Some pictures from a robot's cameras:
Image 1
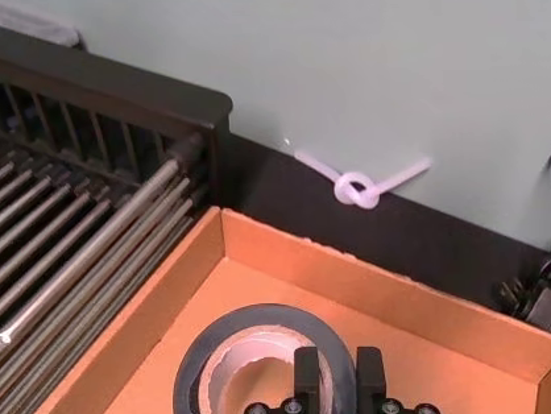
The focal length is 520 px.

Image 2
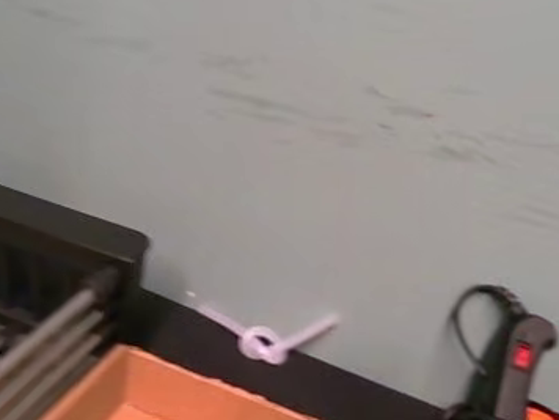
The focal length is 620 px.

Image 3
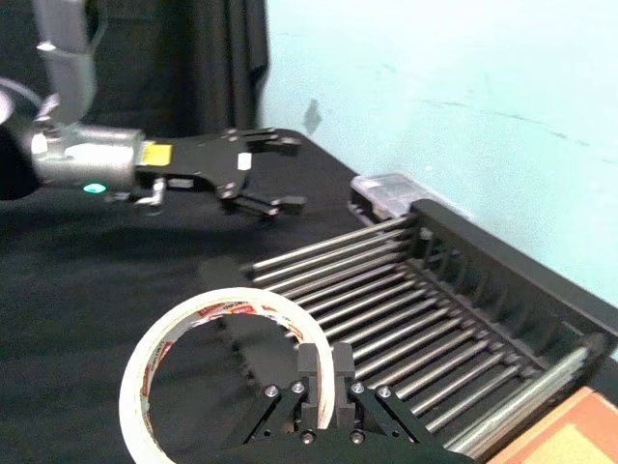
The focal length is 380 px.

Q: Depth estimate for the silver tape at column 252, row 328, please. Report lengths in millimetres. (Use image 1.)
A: roughly 190 millimetres
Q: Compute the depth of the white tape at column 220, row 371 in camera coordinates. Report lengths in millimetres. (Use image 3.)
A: roughly 324 millimetres
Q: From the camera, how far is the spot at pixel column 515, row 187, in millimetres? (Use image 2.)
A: roughly 323 millimetres
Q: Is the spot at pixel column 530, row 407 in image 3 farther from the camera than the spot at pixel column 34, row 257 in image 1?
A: nope
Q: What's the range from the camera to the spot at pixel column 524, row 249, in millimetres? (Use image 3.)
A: roughly 431 millimetres
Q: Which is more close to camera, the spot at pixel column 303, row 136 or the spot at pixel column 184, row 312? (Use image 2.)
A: the spot at pixel column 303, row 136
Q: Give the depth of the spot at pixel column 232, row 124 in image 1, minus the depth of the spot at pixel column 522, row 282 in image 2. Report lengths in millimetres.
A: 73 millimetres
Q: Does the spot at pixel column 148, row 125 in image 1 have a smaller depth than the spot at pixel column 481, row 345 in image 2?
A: yep
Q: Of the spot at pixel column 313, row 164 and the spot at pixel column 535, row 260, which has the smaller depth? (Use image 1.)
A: the spot at pixel column 535, row 260
